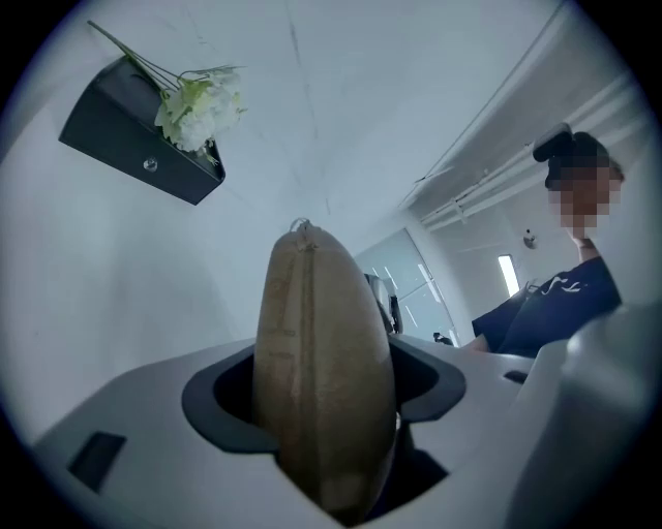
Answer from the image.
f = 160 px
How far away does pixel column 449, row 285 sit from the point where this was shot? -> Estimated at 2.58 m.
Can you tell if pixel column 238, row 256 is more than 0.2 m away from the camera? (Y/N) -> Y
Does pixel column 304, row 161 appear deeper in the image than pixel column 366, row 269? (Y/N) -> N
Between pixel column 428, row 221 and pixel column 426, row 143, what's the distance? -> Best guess: 2.08 m.
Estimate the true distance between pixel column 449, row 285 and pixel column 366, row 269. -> My estimate is 1.70 m.
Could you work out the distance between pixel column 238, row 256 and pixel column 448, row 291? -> Close to 3.40 m.
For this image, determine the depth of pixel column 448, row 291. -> The camera is 2.58 m from pixel column 448, row 291.
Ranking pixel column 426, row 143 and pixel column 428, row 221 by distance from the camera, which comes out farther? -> Pixel column 428, row 221, I'd say.
